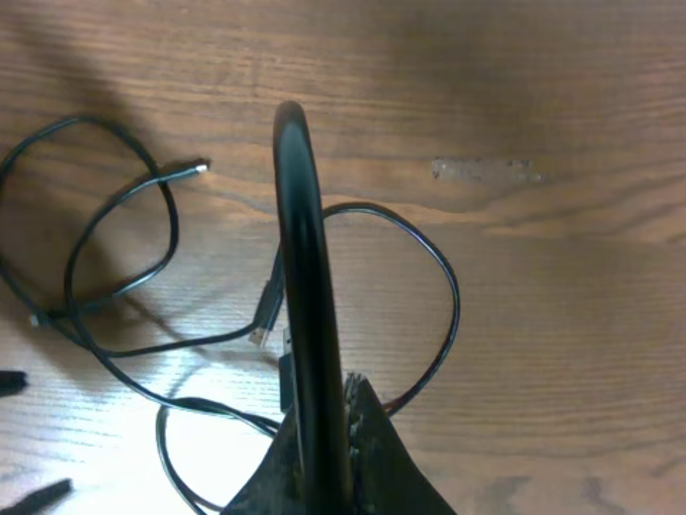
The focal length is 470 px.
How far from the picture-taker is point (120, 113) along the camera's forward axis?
0.303 meters

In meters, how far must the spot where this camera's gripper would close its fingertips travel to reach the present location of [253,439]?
0.257

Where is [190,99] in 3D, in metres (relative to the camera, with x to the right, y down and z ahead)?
(-0.103, -0.107, 0.308)

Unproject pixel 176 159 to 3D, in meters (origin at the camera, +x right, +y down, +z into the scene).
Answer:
(-0.113, -0.066, 0.309)

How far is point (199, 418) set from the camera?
32.1 cm

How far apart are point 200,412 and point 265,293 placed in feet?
0.311

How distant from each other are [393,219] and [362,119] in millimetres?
73

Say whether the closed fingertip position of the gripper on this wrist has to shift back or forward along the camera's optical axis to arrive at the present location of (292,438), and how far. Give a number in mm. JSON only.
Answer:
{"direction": "back", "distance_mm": 28}

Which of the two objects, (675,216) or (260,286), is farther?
(675,216)

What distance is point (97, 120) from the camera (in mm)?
300

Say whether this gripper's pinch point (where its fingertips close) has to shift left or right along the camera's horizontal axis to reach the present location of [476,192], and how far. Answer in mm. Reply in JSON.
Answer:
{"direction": "right", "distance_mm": 99}

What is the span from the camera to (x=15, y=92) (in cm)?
29.4

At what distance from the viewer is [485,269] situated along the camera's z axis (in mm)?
339

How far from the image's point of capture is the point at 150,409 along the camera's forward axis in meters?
0.316

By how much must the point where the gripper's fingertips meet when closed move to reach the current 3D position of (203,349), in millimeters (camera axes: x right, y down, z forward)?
(-93, 30, 224)

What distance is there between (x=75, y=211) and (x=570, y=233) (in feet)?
1.149

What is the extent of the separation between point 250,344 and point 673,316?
12.53 inches

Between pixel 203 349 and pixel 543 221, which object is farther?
pixel 543 221

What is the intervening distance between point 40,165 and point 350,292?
226 millimetres

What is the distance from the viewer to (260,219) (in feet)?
1.044

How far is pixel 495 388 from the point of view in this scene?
1.134ft

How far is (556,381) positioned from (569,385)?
0.036ft

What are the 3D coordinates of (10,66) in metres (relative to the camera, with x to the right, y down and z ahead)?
(-0.219, -0.126, 0.293)

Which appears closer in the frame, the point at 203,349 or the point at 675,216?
the point at 203,349

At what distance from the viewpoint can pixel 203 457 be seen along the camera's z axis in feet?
1.058
